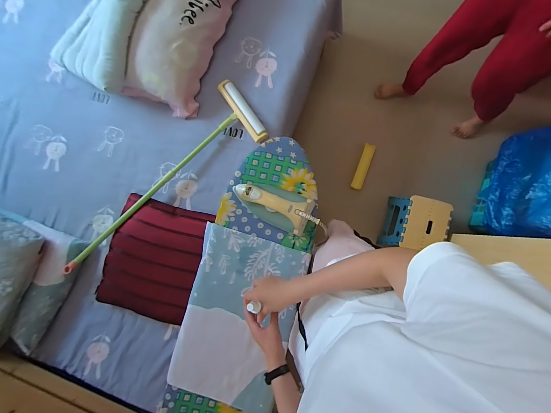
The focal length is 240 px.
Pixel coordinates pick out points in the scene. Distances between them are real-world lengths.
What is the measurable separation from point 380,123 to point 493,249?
0.796 meters

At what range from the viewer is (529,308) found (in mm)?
154

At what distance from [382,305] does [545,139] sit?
3.656 ft

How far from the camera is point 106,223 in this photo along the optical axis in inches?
36.81

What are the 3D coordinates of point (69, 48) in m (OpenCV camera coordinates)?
(-0.819, -0.629, 0.943)

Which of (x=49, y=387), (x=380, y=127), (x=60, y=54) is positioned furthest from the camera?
(x=380, y=127)

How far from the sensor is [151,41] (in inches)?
32.77

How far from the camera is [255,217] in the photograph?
2.293 ft

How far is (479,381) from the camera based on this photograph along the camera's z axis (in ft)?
0.460

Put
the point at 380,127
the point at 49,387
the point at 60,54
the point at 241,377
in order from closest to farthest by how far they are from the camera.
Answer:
the point at 241,377 < the point at 49,387 < the point at 60,54 < the point at 380,127

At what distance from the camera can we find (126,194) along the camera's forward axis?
0.966 metres

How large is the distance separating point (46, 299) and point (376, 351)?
42.73 inches

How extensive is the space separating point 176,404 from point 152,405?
0.233 m

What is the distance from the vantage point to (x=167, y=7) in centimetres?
80.5

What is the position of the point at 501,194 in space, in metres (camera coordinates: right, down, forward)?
(0.968, -0.053, 1.013)

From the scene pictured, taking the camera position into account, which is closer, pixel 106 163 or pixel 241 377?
pixel 241 377

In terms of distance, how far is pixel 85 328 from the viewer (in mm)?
866

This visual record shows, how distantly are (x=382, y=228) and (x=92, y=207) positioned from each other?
1.382 m

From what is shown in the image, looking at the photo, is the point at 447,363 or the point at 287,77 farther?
the point at 287,77

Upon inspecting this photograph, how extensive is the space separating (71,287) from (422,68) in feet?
5.673

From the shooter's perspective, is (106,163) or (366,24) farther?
(366,24)

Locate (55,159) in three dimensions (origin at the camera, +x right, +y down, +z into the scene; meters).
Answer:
(-0.889, -0.188, 0.956)

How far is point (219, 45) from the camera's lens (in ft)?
3.109
